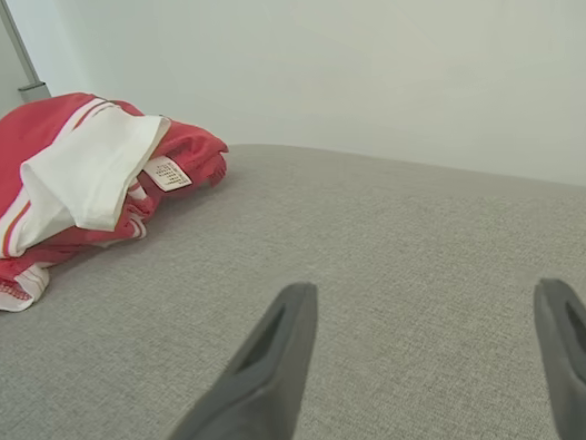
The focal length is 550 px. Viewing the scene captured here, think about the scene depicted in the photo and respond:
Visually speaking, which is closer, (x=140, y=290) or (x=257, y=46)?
(x=140, y=290)

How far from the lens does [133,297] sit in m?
0.357

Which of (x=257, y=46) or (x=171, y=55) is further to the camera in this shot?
(x=171, y=55)

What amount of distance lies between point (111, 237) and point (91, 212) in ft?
0.112

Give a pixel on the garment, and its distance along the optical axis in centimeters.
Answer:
(32, 197), 40.7 centimeters

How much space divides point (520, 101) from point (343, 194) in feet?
0.813

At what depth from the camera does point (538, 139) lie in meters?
0.543

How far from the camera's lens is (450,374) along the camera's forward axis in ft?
0.716

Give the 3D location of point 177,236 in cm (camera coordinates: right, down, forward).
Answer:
(-7.9, 1.3, 42.3)

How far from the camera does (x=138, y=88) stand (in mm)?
1052

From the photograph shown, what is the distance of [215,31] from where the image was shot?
2.788 ft

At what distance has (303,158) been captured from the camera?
1.818ft

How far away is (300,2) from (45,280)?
1.540ft

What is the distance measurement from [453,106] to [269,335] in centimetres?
56.3

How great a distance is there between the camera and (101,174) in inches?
16.23

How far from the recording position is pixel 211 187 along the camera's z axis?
504mm

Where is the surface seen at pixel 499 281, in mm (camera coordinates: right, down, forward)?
(107, 31, 268)

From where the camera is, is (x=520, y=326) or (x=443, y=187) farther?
(x=443, y=187)
